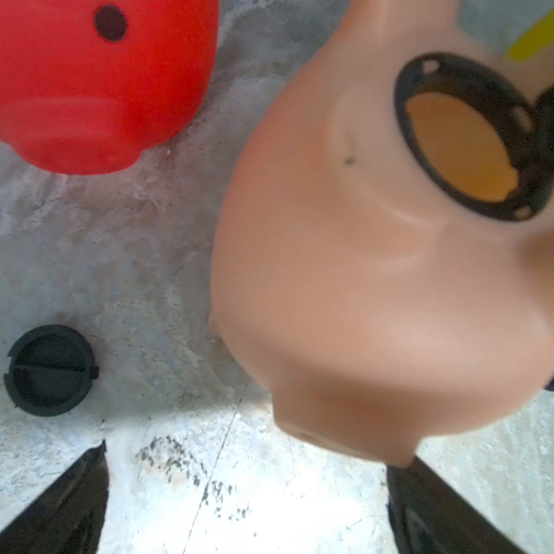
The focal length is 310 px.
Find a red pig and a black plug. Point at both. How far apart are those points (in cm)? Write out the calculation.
Red pig: pixel (49, 71), depth ≈ 7.7 cm
Black plug: pixel (51, 370), depth ≈ 13.2 cm
Gap in the image plane ≈ 9.0 cm
Depth gap = 13.2 − 7.7 = 5.5 cm
Straight-line distance = √(gap in the image plane² + depth gap²) = √(9.0² + 5.5²) = 10.5 cm
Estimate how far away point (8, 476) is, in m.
0.13
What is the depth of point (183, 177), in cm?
15.5
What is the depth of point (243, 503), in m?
0.15
